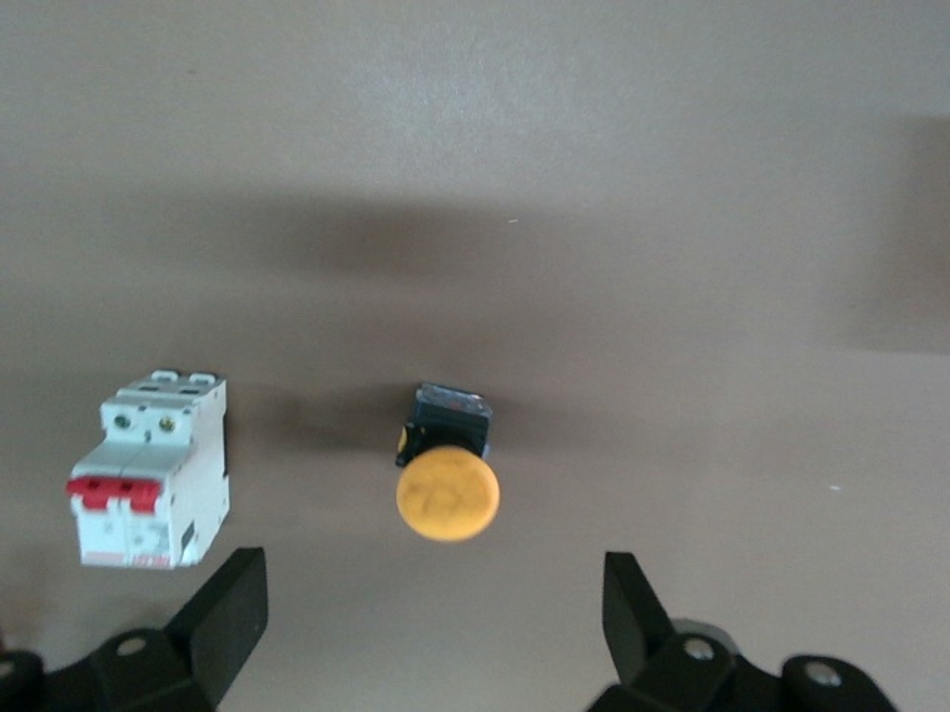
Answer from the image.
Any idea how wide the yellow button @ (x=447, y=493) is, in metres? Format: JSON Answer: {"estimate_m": 0.039}
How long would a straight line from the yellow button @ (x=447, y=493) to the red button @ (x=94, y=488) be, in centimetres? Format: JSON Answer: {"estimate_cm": 13.1}
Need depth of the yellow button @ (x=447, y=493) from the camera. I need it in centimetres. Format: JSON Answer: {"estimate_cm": 21.6}
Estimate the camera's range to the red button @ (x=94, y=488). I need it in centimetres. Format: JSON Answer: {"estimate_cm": 21.1}
